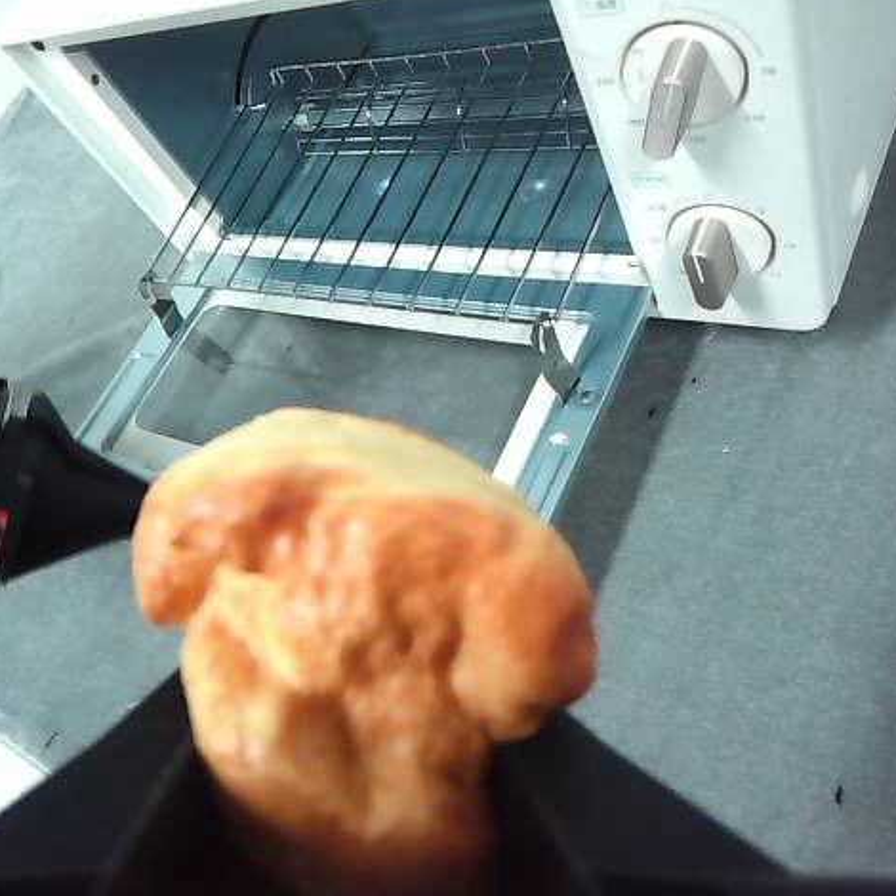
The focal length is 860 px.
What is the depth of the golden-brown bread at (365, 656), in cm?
8.4
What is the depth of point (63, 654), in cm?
46.2
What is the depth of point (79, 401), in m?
0.583
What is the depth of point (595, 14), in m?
0.256
